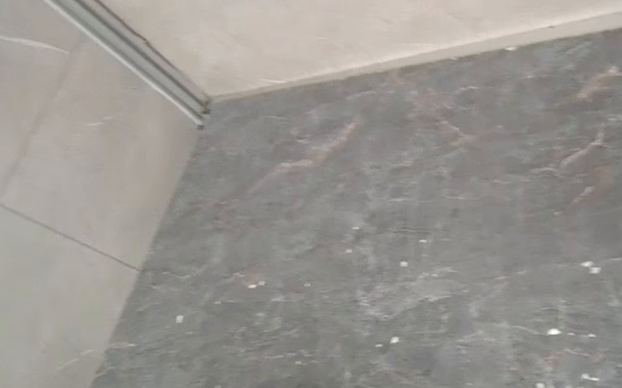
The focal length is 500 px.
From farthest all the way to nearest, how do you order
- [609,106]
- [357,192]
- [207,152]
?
[207,152]
[357,192]
[609,106]

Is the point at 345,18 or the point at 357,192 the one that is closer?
the point at 357,192

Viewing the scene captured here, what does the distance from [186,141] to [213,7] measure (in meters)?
0.28

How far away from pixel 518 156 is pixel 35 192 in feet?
2.18

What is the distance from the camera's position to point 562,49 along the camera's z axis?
0.45 meters

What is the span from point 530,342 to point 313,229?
280mm

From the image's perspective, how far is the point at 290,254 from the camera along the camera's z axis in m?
0.57

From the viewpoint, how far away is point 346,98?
2.096ft

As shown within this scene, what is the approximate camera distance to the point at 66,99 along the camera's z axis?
80.9cm

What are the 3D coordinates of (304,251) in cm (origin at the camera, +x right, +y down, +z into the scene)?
(-0.5, 6.3, 55.5)

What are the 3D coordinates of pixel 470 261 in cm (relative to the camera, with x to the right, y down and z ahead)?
(13.7, 5.5, 40.7)

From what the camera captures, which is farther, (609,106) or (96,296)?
(96,296)

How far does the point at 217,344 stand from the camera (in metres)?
0.58

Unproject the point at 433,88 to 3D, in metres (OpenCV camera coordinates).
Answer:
(0.134, -0.103, 0.541)

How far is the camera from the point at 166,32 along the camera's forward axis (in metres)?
0.81

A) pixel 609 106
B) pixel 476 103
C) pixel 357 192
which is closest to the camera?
pixel 609 106

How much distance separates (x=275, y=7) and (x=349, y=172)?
0.22 meters

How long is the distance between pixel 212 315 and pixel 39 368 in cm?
32.9

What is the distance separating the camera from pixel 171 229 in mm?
771

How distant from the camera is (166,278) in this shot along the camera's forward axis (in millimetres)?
719

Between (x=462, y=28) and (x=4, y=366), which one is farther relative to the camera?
(x=4, y=366)

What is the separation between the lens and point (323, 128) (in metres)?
0.64

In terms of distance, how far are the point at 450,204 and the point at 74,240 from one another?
1.951ft
